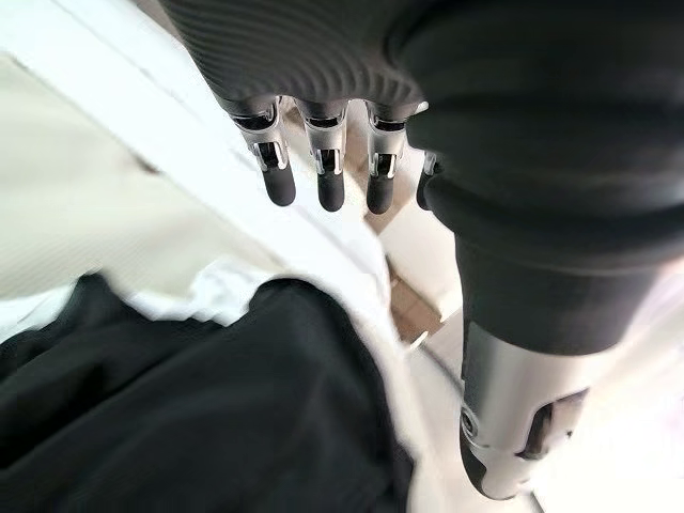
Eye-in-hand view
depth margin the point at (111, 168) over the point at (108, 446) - 21.7 cm
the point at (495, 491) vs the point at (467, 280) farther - the point at (495, 491)
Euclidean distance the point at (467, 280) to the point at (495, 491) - 6.4 cm
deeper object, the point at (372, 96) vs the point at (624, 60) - the point at (372, 96)
